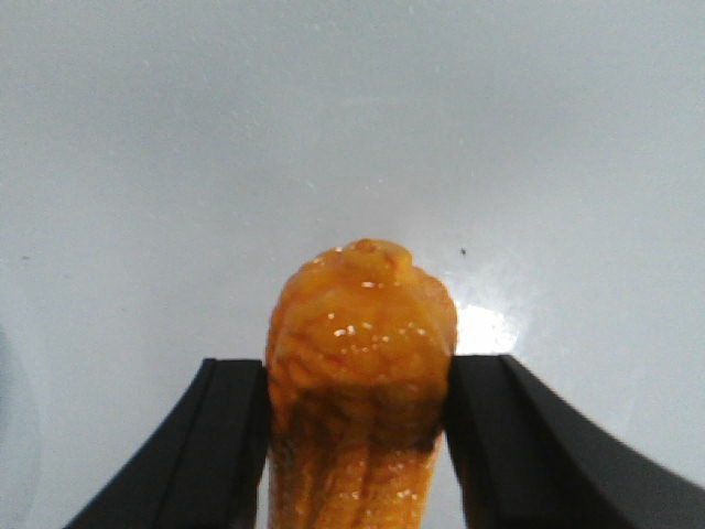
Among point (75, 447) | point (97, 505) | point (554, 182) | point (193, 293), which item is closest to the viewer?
point (97, 505)

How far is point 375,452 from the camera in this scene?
0.106 m

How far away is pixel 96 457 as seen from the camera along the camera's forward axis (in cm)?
22.0

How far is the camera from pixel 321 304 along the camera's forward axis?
0.340ft

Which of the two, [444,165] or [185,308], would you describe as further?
[185,308]

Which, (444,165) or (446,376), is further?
(444,165)

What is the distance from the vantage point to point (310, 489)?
11.1 centimetres

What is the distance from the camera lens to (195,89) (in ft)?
0.594

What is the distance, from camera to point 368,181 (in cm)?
18.4

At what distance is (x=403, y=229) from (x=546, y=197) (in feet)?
0.158

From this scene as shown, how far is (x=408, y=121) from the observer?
178mm

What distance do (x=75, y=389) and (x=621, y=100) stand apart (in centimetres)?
22.1

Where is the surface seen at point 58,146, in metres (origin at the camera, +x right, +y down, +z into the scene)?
(-0.100, -0.037, 0.190)

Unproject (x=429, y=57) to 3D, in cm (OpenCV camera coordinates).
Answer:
(2.5, -6.1, 17.2)

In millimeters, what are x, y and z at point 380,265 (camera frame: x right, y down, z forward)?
(6, 3, 108)

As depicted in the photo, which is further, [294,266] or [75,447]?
[75,447]

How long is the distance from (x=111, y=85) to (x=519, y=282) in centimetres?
15.3

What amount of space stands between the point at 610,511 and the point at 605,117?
0.137 meters

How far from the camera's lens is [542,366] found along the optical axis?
19.5 cm

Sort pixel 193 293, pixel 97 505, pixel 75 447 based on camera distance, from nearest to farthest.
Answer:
pixel 97 505
pixel 193 293
pixel 75 447

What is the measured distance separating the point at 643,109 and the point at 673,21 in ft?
0.086

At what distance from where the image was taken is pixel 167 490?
78mm

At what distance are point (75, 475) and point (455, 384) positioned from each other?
7.38 inches
